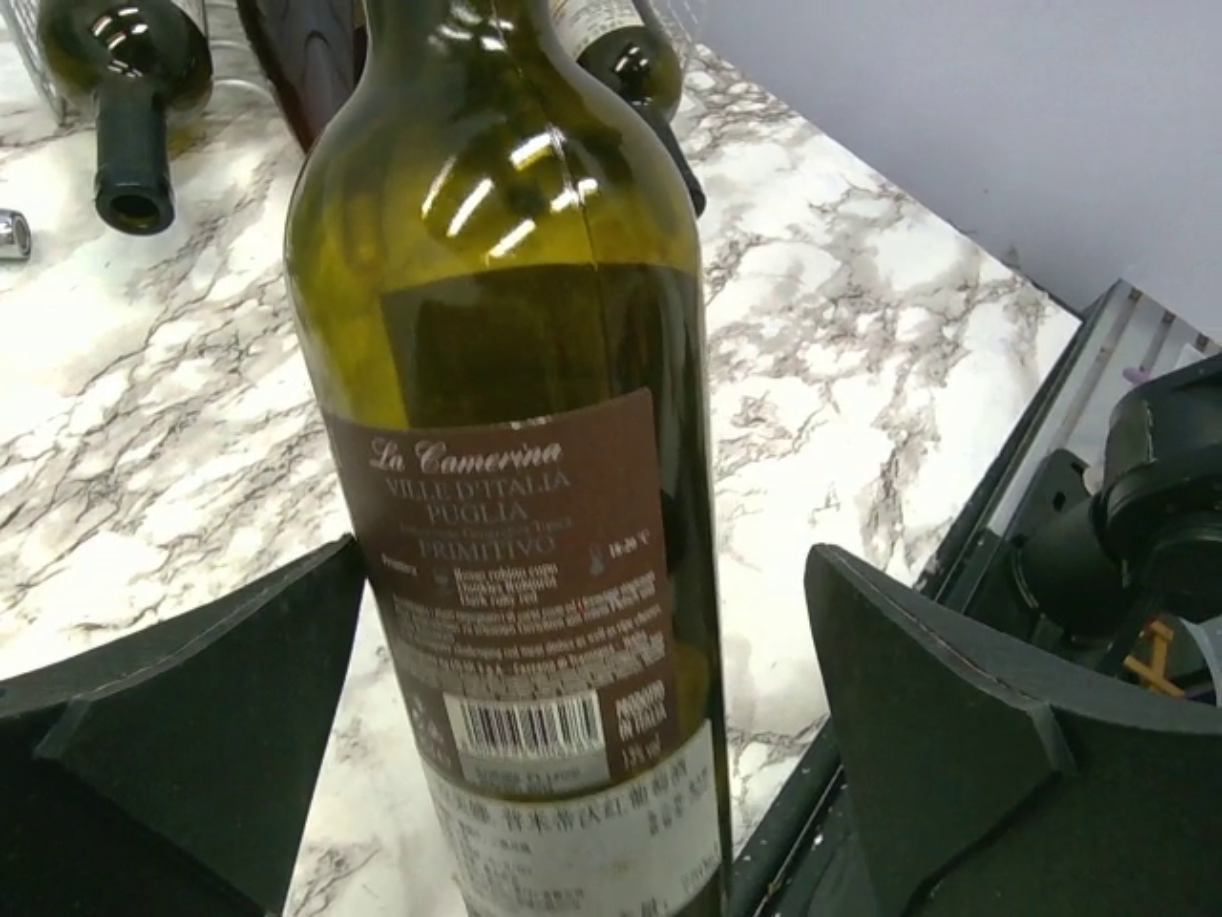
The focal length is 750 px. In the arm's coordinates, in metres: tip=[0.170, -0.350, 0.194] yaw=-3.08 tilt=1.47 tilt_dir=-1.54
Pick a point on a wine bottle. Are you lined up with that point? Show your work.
Wine bottle: at (617, 39)
Going straight down, the gripper lands at: (583, 562)
Offset right in the picture ≈ 0.031 m
Offset up in the picture ≈ 0.393 m
Picture right, in the arm's axes = (cos(yaw), sin(yaw)) = (cos(-3.08), sin(-3.08)) = (-0.998, -0.062)
Picture up, in the arm's axes = (-sin(yaw), cos(yaw)) = (0.062, -0.998)
Move = offset right * picture right + offset up * picture up = 0.031 * (-0.998, -0.062) + 0.393 * (0.062, -0.998) = (-0.007, -0.394) m
Goal = tip + move = (0.170, -0.350) + (-0.007, -0.394) = (0.163, -0.744) m
Distance to move = sqrt((-0.007)^2 + (-0.394)^2) = 0.394 m
Lined up (within 0.02 m)? 0.394 >= 0.02, so no
